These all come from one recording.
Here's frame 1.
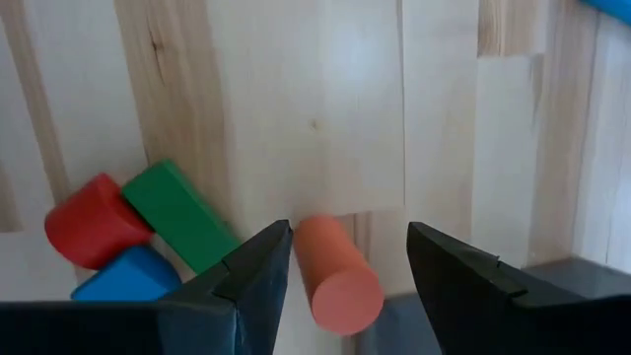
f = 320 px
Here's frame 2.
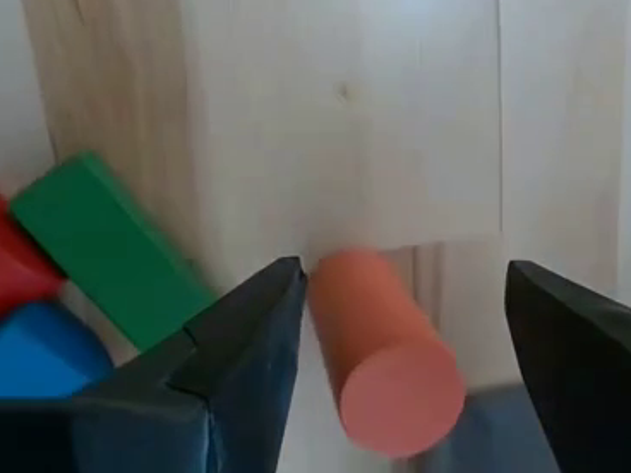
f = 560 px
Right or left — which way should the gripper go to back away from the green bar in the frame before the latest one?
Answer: Right.
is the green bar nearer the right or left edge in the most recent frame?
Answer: Left.
